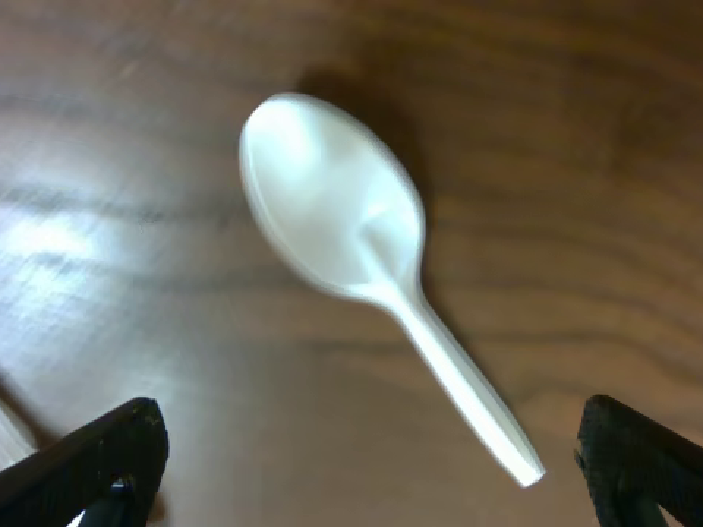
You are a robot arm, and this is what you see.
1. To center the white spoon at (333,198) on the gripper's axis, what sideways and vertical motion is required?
Go 0.8 cm left and 3.4 cm up.
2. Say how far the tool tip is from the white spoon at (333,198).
Looks like 6.0 cm.
